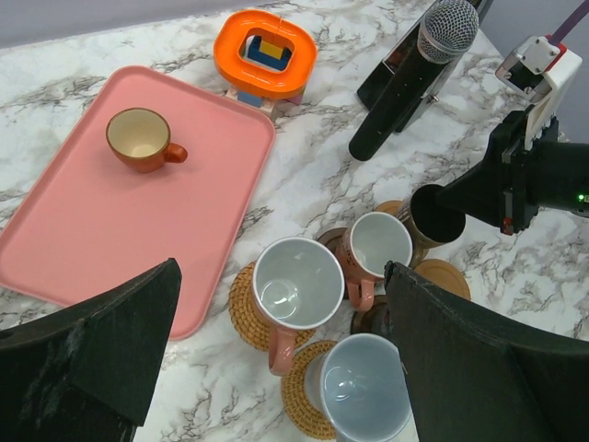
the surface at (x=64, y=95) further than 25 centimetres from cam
yes
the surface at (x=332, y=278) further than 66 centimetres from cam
no
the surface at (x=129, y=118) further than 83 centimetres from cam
no
